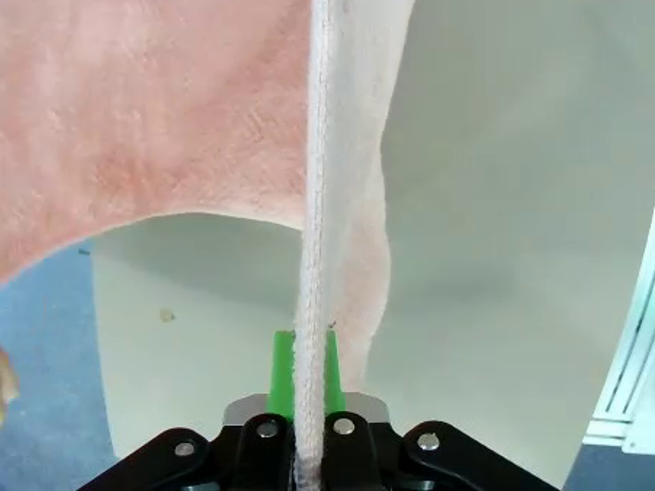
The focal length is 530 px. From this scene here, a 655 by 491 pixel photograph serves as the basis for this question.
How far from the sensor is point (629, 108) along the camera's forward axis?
0.42 m

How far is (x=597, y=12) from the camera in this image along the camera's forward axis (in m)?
0.40

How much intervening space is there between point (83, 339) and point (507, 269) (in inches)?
65.79

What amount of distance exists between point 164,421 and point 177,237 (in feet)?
0.84

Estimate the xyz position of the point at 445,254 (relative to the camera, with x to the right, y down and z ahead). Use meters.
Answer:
(0.113, 0.010, 0.496)

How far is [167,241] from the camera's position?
55.0 centimetres

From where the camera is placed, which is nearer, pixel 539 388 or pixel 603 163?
pixel 603 163

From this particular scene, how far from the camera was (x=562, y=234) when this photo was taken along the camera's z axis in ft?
1.54

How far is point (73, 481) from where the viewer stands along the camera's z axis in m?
2.03

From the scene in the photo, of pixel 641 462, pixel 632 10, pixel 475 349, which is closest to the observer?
pixel 632 10

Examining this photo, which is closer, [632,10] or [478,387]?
[632,10]

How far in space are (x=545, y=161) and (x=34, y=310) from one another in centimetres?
187.4

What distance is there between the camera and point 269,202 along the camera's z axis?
0.51m

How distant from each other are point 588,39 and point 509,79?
8.6 cm

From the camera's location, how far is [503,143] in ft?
1.49

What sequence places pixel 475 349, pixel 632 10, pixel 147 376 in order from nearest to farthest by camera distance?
pixel 632 10 → pixel 475 349 → pixel 147 376

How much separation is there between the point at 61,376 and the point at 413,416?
1729 millimetres

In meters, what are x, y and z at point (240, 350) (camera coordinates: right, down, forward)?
(-0.096, 0.118, 0.573)

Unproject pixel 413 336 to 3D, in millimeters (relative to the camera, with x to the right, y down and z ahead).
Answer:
(88, 93, 529)

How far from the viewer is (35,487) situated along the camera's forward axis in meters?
2.13

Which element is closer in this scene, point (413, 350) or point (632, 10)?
point (632, 10)

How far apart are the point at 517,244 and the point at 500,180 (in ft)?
0.21

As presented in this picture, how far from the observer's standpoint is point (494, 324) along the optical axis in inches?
20.02
